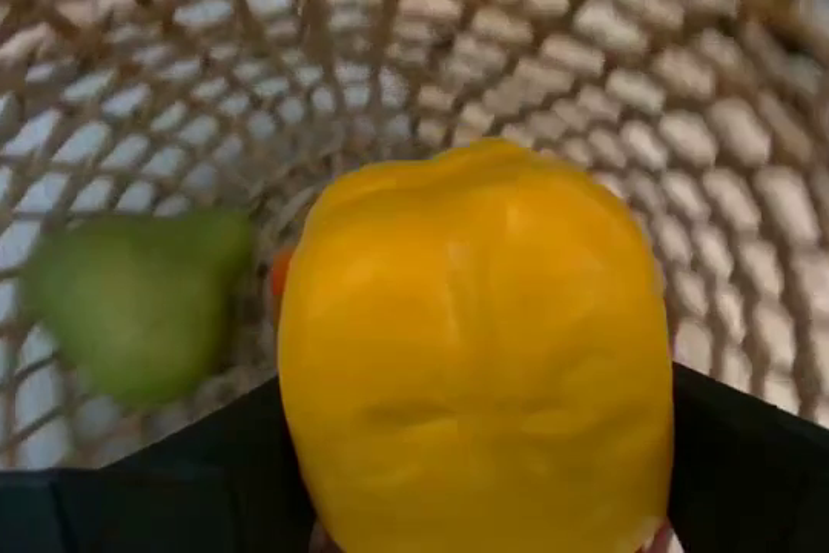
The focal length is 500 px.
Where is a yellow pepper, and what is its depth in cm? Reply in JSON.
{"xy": [476, 338], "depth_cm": 6.9}
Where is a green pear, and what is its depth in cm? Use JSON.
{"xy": [138, 300], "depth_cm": 17.5}
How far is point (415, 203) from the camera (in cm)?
7.4
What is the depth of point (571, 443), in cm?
7.2
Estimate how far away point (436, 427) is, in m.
0.070
